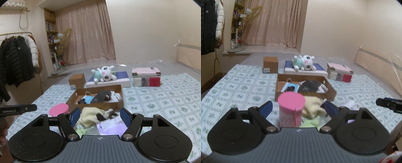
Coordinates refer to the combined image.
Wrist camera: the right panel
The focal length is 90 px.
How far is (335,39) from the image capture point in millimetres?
1502

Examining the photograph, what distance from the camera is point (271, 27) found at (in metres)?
1.871

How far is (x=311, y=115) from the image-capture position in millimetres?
368

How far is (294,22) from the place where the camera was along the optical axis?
1.839 metres

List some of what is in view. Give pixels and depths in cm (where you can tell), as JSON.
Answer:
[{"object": "green-and-white patterned quilt", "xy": [238, 86], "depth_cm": 50.4}, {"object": "open cardboard box", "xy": [330, 91]}, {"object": "pink-lidded canister", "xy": [291, 109], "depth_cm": 26.3}, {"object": "dark cap", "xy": [310, 86], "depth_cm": 54.6}]

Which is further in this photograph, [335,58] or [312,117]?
[335,58]

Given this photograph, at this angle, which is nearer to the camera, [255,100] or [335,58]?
[255,100]

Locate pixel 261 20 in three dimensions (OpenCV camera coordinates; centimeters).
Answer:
(-87.9, -137.3, 176.8)

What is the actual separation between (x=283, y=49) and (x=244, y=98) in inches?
60.51

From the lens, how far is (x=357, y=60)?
1661 mm

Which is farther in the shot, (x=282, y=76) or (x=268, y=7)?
(x=268, y=7)

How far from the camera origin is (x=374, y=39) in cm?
124.2

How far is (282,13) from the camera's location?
5.804ft

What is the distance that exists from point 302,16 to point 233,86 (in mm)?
1709

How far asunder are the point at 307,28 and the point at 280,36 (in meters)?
0.889

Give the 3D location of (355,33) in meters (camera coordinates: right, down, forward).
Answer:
(1.138, -0.933, 1.469)

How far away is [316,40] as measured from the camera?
4.844 feet

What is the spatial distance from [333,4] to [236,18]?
6.066 feet
